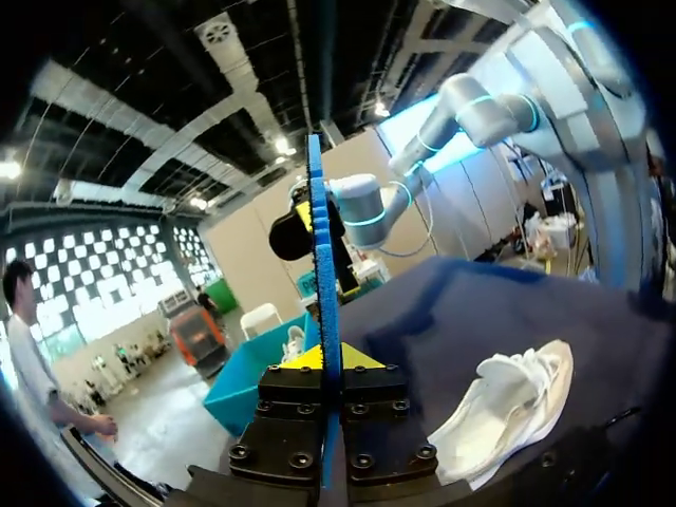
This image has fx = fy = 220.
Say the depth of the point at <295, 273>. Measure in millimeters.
Depth: 2544 millimeters.
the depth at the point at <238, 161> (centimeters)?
The point at <238, 161> sits about 656.8 centimeters away.
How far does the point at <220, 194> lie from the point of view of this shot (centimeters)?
Roughly 736.0 centimeters from the viewpoint.
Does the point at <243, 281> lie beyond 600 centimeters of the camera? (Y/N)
N.
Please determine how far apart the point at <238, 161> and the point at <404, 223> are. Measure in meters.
Roughly 6.647 meters in a straight line.
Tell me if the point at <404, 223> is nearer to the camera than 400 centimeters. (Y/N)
Y.
